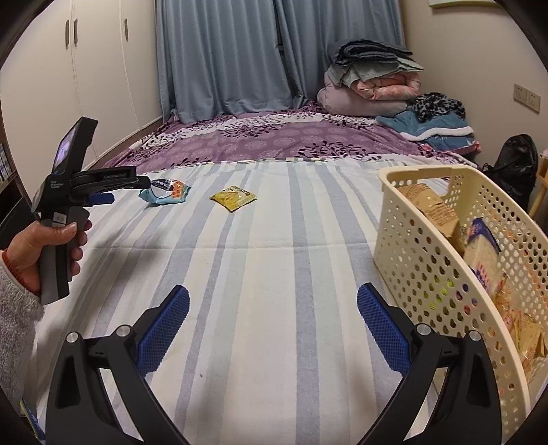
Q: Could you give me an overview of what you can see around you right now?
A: I'm looking over a pale striped sheet in a bedroom, with two small packets lying on it and a cream perforated basket of packets on the right. A hand on the left is holding a black device, and my black gripper fingers show at the bottom. Further back there's a purple patterned cover with piles of folded fabric on it, in front of grey-blue curtains.
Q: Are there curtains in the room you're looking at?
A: Yes, grey-blue ones.
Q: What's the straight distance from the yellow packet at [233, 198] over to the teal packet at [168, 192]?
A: approx 16.0 centimeters
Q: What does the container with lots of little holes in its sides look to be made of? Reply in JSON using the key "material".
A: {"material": "plastic"}
